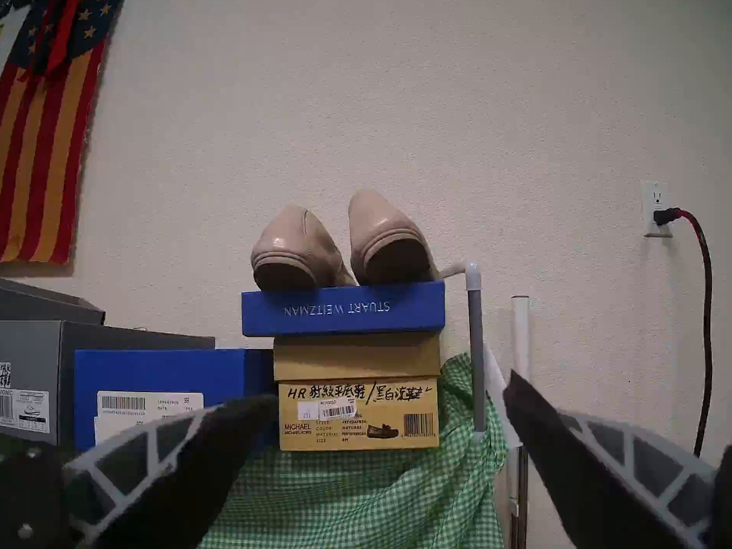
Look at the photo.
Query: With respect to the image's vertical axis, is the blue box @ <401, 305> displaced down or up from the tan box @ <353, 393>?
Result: Up
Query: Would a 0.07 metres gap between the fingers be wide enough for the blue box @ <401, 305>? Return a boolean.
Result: True
